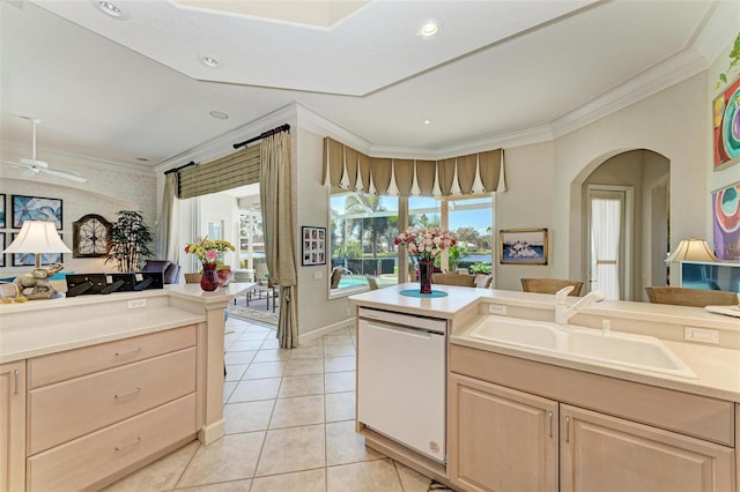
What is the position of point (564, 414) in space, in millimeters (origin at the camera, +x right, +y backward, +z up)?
(869, -1245, -750)

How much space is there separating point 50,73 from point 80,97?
0.53 meters

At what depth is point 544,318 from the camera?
1.81 m

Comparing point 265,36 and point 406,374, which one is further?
point 265,36

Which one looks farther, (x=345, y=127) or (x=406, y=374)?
(x=345, y=127)

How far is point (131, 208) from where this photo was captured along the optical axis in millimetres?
6301

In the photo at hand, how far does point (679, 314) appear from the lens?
1495 mm

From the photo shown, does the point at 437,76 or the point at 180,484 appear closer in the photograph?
the point at 180,484

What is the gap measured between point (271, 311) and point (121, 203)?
419 cm

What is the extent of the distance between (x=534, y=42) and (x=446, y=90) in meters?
0.98

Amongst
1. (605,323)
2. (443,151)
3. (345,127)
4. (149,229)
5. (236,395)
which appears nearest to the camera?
(605,323)

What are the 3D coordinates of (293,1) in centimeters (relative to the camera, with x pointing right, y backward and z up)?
(-59, -213, 186)

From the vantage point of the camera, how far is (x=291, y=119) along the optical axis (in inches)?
150

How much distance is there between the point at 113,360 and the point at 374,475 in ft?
5.49

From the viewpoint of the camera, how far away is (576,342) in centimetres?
160

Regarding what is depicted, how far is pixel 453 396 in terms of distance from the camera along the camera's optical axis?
155 centimetres

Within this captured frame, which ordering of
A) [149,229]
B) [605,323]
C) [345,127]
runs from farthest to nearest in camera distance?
1. [149,229]
2. [345,127]
3. [605,323]

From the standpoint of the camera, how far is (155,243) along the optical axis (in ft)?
21.0

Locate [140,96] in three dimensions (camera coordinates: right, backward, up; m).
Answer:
(-2.85, -3.46, 1.86)

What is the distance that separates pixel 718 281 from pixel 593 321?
5.00 feet

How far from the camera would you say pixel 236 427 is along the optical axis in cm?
215

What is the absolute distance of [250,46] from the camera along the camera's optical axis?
2.35 m

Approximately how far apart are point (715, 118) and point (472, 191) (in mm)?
2826
